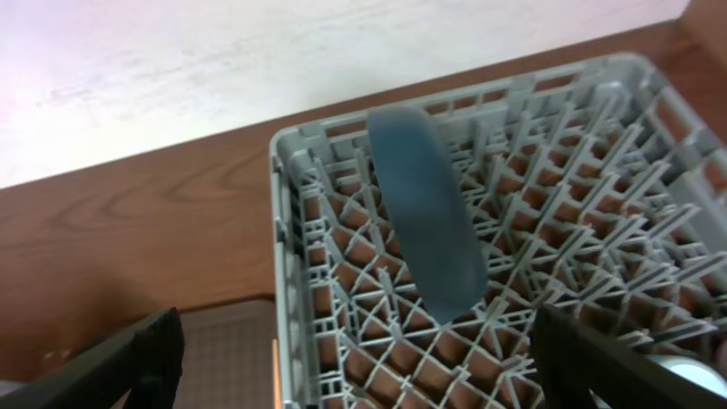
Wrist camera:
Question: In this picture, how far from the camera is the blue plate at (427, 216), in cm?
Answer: I'd say 24.2 cm.

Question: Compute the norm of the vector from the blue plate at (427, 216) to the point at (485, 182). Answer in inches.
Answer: Approximately 11.1 in.

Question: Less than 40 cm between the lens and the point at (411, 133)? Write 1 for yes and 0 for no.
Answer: 1

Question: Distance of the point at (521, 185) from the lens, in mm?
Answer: Its depth is about 488 mm.

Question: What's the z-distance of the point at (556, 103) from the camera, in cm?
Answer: It's about 51.1 cm away.

